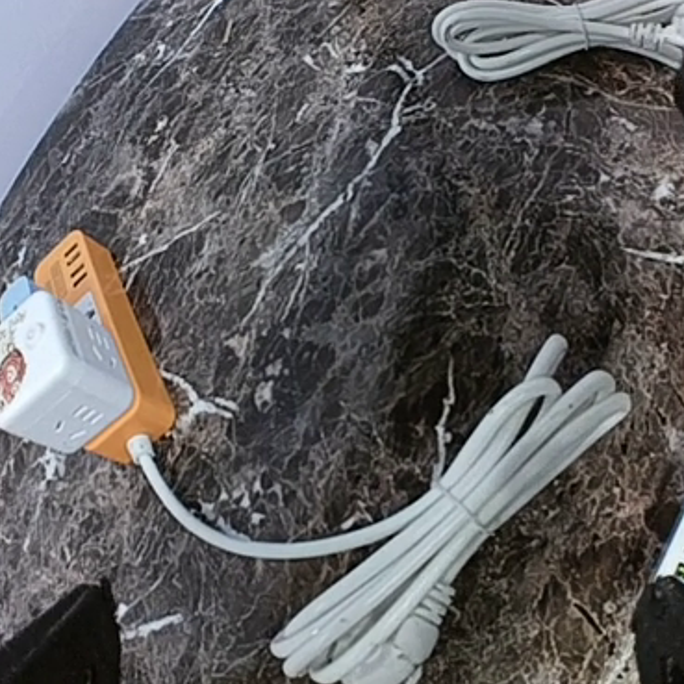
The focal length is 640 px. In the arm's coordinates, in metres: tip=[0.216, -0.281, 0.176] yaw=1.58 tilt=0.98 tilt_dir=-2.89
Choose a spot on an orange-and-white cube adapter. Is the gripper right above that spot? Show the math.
Orange-and-white cube adapter: at (73, 353)
Where the gripper would land: (526, 615)
Error right in the image ≈ -0.183 m
Error up in the image ≈ 0.113 m
Image right, in the arm's axes = (cos(yaw), sin(yaw)) = (cos(1.58), sin(1.58)) = (-0.009, 1.000)
Image up, in the arm's axes = (-sin(yaw), cos(yaw)) = (-1.000, -0.009)
Move = error right · image right + error up · image up = -0.183 · (-0.009, 1.000) + 0.113 · (-1.000, -0.009) = (-0.111, -0.184) m
New position = tip + move = (0.216, -0.281) + (-0.111, -0.184) = (0.105, -0.465) m
Length of the move = √((-0.111)² + (-0.184)²) = 0.215 m
Lined up (within 0.02 m)? 0.215 ≥ 0.02, so no
